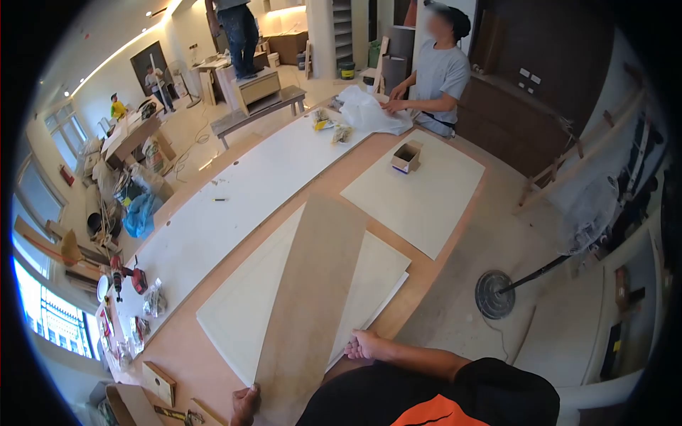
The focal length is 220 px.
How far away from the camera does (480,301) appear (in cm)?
141.3

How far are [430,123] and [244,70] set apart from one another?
6.345 feet

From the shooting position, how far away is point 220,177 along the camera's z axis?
102.3 cm

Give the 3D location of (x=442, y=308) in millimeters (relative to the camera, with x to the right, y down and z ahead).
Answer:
(740, 685, 1457)

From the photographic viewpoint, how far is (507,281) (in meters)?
1.454

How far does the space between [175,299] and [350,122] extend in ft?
4.016

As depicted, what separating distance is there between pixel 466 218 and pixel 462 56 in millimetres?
858

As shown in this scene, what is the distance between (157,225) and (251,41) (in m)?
2.012

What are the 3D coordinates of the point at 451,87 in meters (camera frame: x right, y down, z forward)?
(0.549, -0.689, 0.891)

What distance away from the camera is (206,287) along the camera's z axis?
2.277 feet

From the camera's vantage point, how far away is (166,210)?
963mm

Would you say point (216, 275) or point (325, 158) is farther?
point (325, 158)

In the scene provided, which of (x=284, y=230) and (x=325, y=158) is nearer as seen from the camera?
(x=284, y=230)

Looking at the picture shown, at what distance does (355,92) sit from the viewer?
1.094 metres

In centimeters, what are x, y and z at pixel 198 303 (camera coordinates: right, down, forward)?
(-56.6, 32.2, 65.2)

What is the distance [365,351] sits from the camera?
0.527 m

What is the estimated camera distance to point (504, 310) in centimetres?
134.4

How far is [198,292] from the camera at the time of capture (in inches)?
26.76

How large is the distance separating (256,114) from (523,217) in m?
3.162

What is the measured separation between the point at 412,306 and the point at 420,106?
102.4cm
